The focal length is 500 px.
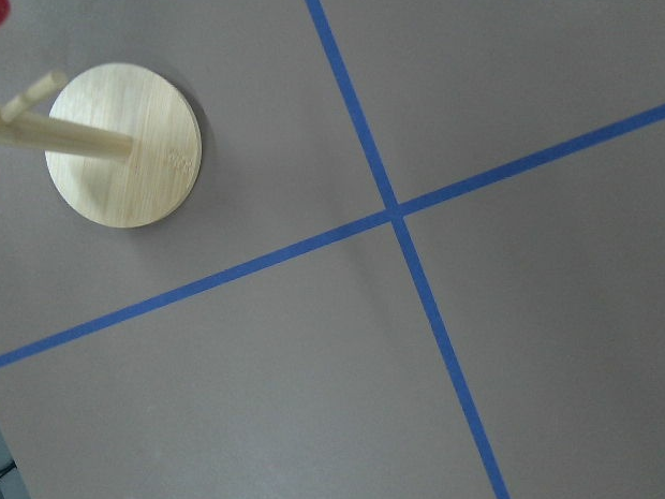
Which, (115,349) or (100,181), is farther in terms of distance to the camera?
(115,349)

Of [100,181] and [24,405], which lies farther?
[24,405]

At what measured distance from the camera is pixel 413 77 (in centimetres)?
37.1

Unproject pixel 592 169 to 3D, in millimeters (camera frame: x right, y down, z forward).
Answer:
(189, -59, 363)

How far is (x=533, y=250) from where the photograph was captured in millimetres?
374

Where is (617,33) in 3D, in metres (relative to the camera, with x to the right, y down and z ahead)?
(0.201, -0.152, 0.352)

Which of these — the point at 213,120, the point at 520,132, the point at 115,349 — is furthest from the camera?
the point at 115,349

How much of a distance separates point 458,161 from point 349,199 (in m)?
0.087

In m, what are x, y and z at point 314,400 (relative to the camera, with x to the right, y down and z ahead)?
(-0.015, 0.124, 0.408)

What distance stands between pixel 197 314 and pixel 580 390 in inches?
12.12

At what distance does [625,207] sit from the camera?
36.3 centimetres

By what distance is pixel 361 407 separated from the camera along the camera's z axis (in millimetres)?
404

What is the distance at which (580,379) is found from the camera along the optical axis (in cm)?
38.1

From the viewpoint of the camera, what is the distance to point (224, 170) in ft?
1.298

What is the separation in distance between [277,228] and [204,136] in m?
0.092

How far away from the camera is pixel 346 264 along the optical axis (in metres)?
0.392

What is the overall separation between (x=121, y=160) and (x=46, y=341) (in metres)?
0.176

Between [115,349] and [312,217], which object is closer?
[312,217]

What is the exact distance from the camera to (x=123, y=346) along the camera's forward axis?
422 mm

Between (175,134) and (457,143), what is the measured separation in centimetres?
21.4

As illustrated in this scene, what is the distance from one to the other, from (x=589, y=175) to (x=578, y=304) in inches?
3.77

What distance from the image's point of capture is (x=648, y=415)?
377mm

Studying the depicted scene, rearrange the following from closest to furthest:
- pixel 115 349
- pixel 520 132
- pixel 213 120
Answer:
pixel 520 132, pixel 213 120, pixel 115 349
